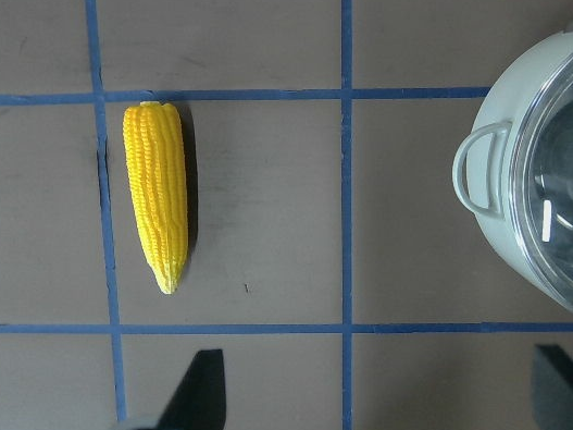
1. Because of the corn at pixel [159, 194], which side of the frame is the risky lane, left or right?
Left.
2. Is 'go left' good advice for getting the gripper to the corn at pixel [159, 194], judging by the camera view?
Yes.
3. If the robot grabbed at the view's centre and missed the pot at pixel [486, 160], which way should the next attempt move, right or left?
Right.
